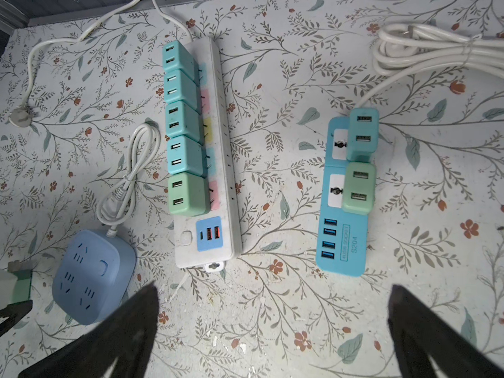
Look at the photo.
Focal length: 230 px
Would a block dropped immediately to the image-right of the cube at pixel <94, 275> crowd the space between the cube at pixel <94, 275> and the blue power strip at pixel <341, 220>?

Yes

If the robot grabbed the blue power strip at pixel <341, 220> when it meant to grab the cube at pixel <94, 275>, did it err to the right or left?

Right

